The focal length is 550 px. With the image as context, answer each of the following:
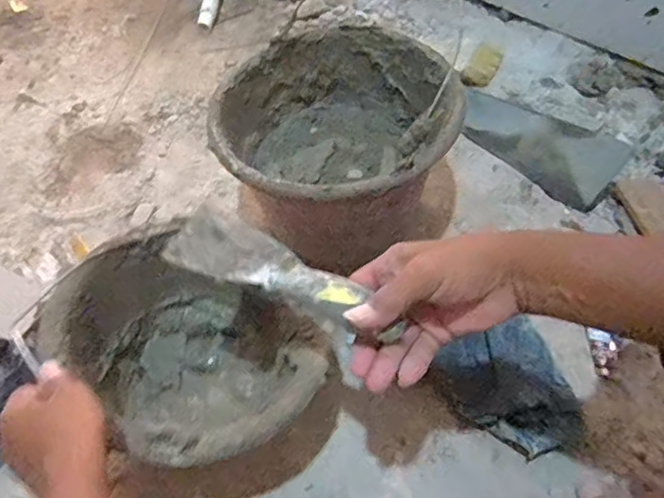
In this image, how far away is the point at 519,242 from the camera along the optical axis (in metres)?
0.380

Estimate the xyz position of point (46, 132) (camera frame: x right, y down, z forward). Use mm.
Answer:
(-461, -189, 858)

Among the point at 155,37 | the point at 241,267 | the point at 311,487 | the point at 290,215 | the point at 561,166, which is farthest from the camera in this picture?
the point at 155,37

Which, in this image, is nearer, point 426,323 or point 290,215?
point 426,323

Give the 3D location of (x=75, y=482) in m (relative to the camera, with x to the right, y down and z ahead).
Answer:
(-0.157, 0.142, 0.325)

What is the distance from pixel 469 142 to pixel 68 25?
2.523ft

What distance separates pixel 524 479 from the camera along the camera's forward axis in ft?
2.059

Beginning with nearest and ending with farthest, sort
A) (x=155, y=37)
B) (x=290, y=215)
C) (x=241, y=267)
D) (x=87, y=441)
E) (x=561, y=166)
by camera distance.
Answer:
(x=87, y=441)
(x=241, y=267)
(x=290, y=215)
(x=561, y=166)
(x=155, y=37)

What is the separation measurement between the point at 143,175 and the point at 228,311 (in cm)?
30.8

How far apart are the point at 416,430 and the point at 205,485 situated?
0.244 meters

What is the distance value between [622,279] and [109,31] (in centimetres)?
97.5

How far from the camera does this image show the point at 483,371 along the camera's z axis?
2.079 ft

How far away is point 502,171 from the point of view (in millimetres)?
819

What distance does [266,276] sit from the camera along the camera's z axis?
41.4 centimetres

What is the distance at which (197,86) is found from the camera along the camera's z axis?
93.3 centimetres

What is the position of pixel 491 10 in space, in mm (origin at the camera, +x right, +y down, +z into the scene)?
(283, -431, 1016)

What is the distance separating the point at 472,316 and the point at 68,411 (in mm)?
297

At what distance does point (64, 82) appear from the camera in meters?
0.921

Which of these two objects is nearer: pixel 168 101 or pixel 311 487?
pixel 311 487

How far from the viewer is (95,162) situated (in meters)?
0.832

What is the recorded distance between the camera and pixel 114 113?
0.888 m

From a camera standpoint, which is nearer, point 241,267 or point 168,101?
point 241,267

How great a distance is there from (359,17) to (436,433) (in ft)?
2.399
